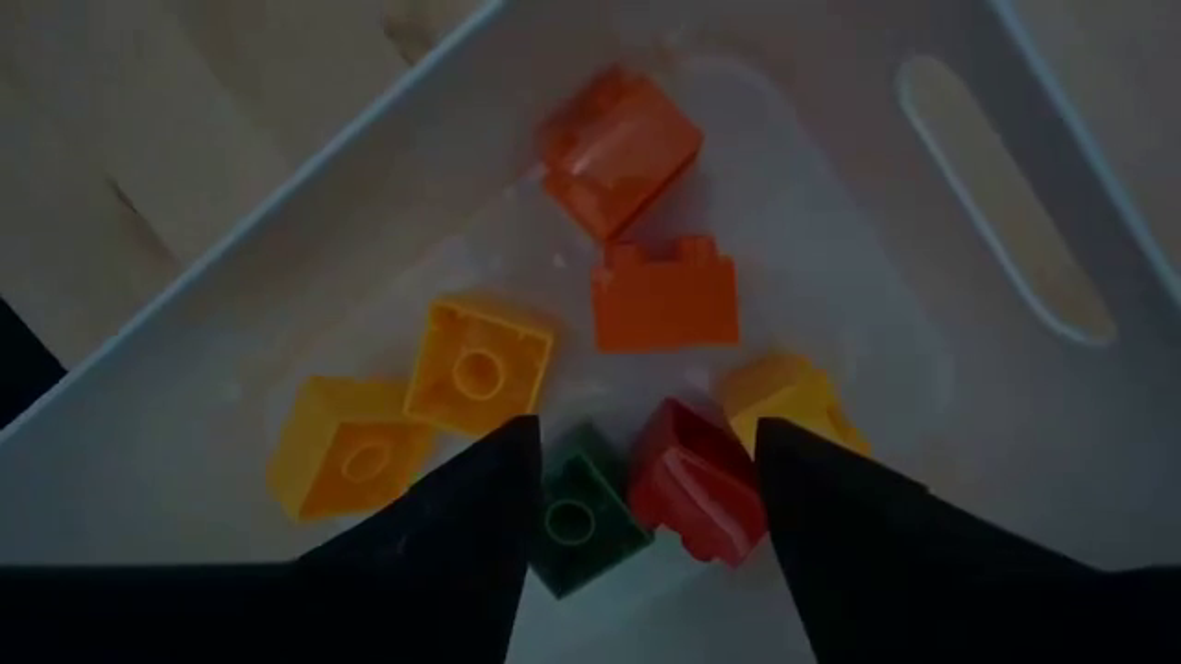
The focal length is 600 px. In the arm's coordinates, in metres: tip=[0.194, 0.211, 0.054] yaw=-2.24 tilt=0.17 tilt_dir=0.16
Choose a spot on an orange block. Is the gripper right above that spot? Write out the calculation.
Orange block: at (667, 301)
Where the gripper would land: (662, 351)
Error right in the picture: about 0.001 m
Error up in the picture: about 0.018 m
Picture right, in the arm's axes = (cos(yaw), sin(yaw)) = (cos(-2.24), sin(-2.24)) = (-0.620, -0.784)
Picture up, in the arm's axes = (-sin(yaw), cos(yaw)) = (0.784, -0.620)
Move = error right * picture right + error up * picture up = 0.001 * (-0.620, -0.784) + 0.018 * (0.784, -0.620) = (0.013, -0.012) m
Goal = tip + move = (0.194, 0.211) + (0.013, -0.012) = (0.207, 0.199) m
Length of the move = sqrt(0.013^2 + (-0.012)^2) = 0.018 m
Lined up (within 0.02 m)? 0.018 < 0.02, so yes
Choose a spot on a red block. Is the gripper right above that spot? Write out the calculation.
Red block: at (694, 486)
Where the gripper would land: (662, 351)
Error right in the picture: about 0.009 m
Error up in the picture: about -0.025 m
Picture right, in the arm's axes = (cos(yaw), sin(yaw)) = (cos(-2.24), sin(-2.24)) = (-0.620, -0.784)
Picture up, in the arm's axes = (-sin(yaw), cos(yaw)) = (0.784, -0.620)
Move = error right * picture right + error up * picture up = 0.009 * (-0.620, -0.784) + (-0.025) * (0.784, -0.620) = (-0.025, 0.008) m
Goal = tip + move = (0.194, 0.211) + (-0.025, 0.008) = (0.169, 0.219) m
Length of the move = sqrt((-0.025)^2 + 0.008^2) = 0.026 m
Lined up (within 0.02 m)? 0.026 >= 0.02, so no
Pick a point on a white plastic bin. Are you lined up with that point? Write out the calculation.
White plastic bin: at (1019, 414)
Where the gripper would land: (662, 351)
Error right in the picture: about 0.097 m
Error up in the picture: about -0.015 m
Picture right, in the arm's axes = (cos(yaw), sin(yaw)) = (cos(-2.24), sin(-2.24)) = (-0.620, -0.784)
Picture up, in the arm's axes = (-sin(yaw), cos(yaw)) = (0.784, -0.620)
Move = error right * picture right + error up * picture up = 0.097 * (-0.620, -0.784) + (-0.015) * (0.784, -0.620) = (-0.072, -0.067) m
Goal = tip + move = (0.194, 0.211) + (-0.072, -0.067) = (0.122, 0.144) m
Length of the move = sqrt((-0.072)^2 + (-0.067)^2) = 0.098 m
Lined up (within 0.02 m)? 0.098 >= 0.02, so no
